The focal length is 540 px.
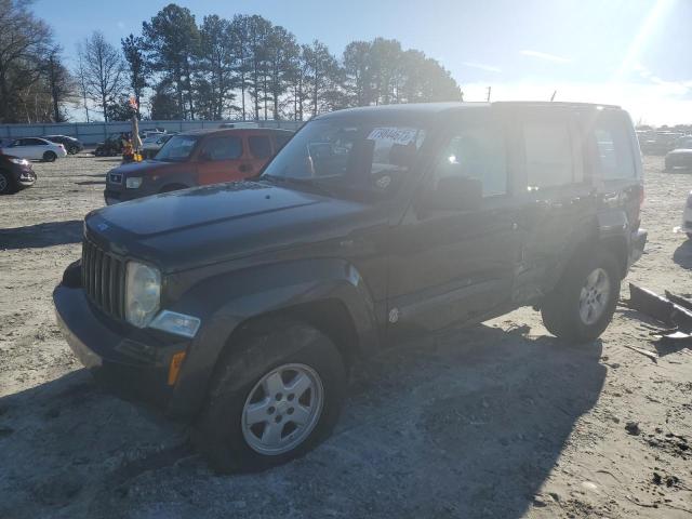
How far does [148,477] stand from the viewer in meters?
2.91

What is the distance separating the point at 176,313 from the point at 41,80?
6926cm

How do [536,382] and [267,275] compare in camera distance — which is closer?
[267,275]

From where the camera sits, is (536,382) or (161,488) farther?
(536,382)

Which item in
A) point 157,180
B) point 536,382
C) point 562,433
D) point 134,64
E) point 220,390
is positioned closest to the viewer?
point 220,390

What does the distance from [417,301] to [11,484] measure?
2.47 m

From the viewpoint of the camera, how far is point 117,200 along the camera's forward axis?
9750 mm

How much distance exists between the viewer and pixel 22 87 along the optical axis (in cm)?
5791

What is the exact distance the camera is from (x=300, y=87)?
7269 centimetres

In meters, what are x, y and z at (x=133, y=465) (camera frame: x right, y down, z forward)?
(-1.18, 1.15, 3.02)

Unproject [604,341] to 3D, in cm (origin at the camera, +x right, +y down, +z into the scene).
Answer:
(241, 76, 506)

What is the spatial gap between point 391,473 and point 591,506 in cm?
105

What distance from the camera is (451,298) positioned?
363 centimetres

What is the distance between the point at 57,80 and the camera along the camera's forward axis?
6138 cm

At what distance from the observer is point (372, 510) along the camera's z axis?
2.72m

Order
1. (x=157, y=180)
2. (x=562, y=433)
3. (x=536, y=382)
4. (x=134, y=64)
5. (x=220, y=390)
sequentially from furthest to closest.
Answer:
(x=134, y=64) → (x=157, y=180) → (x=536, y=382) → (x=562, y=433) → (x=220, y=390)

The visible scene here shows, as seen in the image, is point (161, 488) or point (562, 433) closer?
point (161, 488)

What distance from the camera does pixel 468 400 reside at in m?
3.80

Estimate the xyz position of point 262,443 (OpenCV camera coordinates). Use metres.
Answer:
(-0.46, 1.00, 2.96)

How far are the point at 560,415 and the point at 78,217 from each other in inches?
411

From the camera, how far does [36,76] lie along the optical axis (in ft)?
192

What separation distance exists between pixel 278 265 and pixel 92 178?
20.0 m

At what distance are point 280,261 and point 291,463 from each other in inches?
46.1
